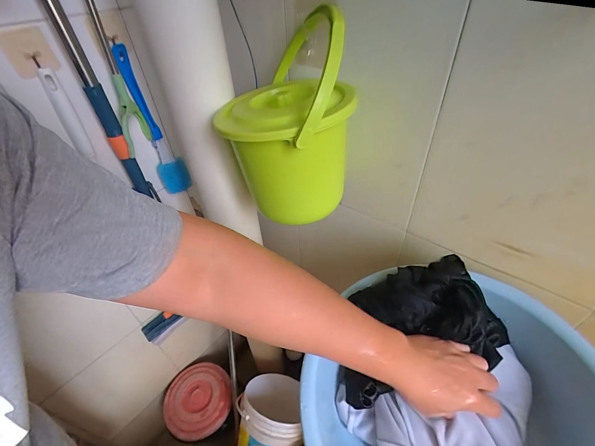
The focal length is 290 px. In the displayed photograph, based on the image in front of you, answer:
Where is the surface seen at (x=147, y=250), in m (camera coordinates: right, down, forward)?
(-0.118, 0.021, 0.222)

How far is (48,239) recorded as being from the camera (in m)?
0.186

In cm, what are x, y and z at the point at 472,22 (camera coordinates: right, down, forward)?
(18.4, -21.0, 30.8)

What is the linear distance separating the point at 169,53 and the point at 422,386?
526 millimetres

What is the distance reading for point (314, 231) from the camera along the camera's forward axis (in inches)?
25.52

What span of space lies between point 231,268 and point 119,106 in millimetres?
427

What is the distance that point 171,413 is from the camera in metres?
0.859

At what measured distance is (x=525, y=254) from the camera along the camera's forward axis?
39.0cm

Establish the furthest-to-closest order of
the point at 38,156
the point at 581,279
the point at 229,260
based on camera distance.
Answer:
1. the point at 581,279
2. the point at 229,260
3. the point at 38,156

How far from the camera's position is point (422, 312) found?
38.3cm

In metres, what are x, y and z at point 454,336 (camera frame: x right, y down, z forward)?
(0.200, 0.145, 0.373)

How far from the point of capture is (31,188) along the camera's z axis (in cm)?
17.7

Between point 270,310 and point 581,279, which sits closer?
point 270,310

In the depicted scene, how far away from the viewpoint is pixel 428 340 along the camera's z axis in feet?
1.209

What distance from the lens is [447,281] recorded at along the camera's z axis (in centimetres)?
39.9

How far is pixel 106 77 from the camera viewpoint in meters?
0.490

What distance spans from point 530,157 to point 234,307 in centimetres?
38.2

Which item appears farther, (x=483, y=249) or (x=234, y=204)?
(x=234, y=204)

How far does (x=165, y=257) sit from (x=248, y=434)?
72.3 cm

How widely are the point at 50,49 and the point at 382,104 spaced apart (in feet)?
1.797

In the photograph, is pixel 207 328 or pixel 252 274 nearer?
pixel 252 274

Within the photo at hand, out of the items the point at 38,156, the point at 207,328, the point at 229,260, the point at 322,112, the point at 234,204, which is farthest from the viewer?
the point at 207,328

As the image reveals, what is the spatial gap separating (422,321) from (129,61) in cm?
65.4
